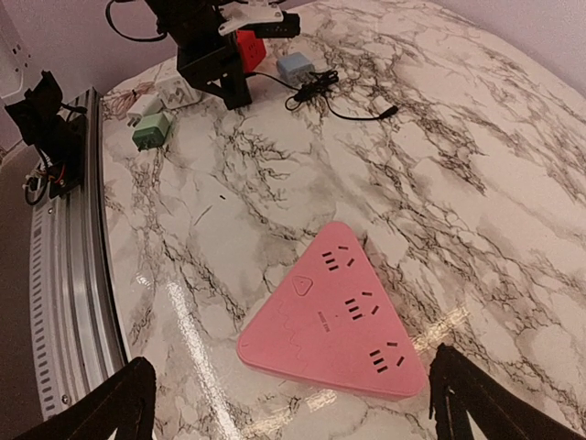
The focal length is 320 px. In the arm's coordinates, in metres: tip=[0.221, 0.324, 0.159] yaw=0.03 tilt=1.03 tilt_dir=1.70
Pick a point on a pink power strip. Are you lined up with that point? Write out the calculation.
Pink power strip: pixel (334, 316)
Where the gripper would land if it went straight down: (319, 388)
Offset right in the picture ≈ 0.013 m
Offset up in the picture ≈ 0.050 m
Picture right, in the arm's axes = (cos(yaw), sin(yaw)) = (cos(0.03), sin(0.03)) = (1.000, 0.030)
Picture up, in the arm's axes = (-sin(yaw), cos(yaw)) = (-0.030, 1.000)
Move = offset right * picture right + offset up * picture up = 0.013 * (1.000, 0.030) + 0.050 * (-0.030, 1.000) = (0.011, 0.050) m
New position = tip + move = (0.221, 0.324) + (0.011, 0.050) = (0.232, 0.374) m
Length of the move = sqrt(0.011^2 + 0.050^2) = 0.051 m
Lined up (within 0.02 m)? 0.051 >= 0.02, so no
